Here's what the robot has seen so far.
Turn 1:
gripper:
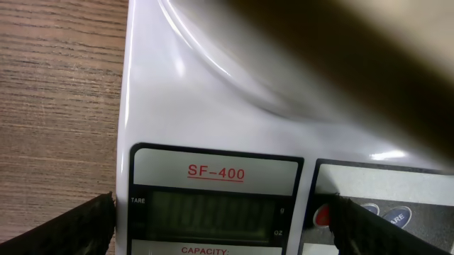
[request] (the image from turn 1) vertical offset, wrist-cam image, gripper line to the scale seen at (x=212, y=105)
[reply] Go 4.1 cm up.
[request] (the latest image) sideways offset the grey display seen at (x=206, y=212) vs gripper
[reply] Should be 0.8 cm left.
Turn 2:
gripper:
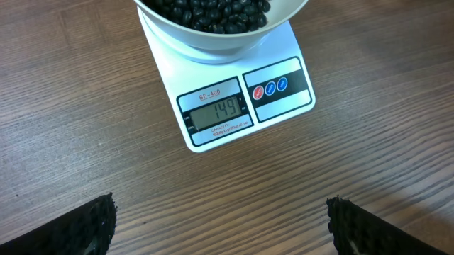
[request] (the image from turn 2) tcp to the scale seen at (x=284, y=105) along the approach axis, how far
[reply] Looks like 16.6 cm.
